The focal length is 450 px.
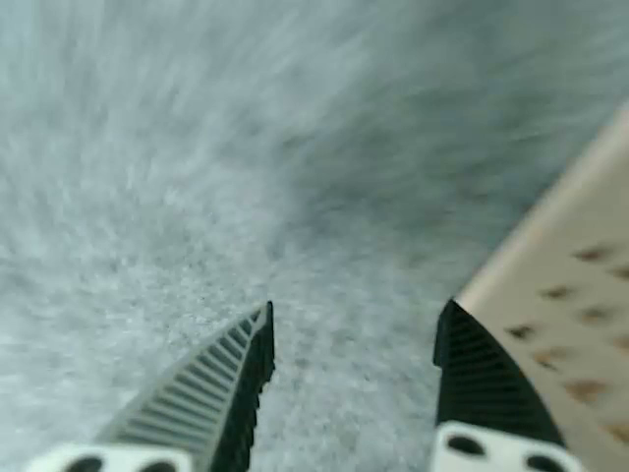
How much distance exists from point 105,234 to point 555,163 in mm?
158

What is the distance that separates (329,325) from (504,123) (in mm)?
90

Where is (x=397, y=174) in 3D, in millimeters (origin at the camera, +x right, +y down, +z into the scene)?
(30, -18, 142)

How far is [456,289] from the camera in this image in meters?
0.157

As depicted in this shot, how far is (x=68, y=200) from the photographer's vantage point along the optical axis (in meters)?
0.170

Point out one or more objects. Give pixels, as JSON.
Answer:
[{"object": "basket", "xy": [570, 296]}]

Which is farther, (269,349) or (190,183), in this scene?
(190,183)

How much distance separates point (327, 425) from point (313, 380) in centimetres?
2.3

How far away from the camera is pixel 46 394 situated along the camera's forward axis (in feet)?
0.623

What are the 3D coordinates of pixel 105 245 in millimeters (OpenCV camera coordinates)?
(-76, 6, 172)

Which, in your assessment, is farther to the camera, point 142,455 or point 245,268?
point 245,268

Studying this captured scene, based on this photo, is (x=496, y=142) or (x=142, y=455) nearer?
(x=142, y=455)

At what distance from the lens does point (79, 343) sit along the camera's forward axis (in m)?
0.183

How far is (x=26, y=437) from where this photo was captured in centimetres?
19.7

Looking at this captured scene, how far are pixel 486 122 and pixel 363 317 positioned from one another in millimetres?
78

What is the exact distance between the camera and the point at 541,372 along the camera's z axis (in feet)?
0.436

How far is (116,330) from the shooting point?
181 millimetres

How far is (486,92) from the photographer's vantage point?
0.420 ft
